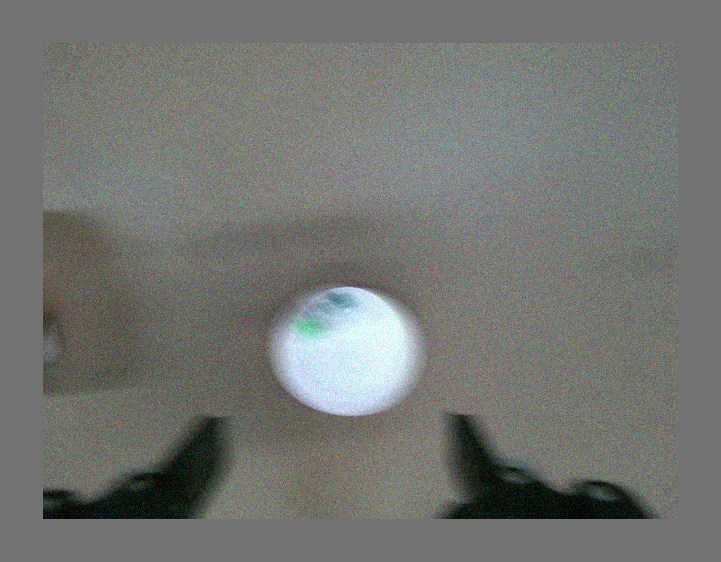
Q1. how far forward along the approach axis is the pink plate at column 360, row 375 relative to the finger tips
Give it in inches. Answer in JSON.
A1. {"result_in": 13.9}

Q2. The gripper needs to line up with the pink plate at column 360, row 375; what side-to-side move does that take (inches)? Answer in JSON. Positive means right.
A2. {"right_in": 0.5}

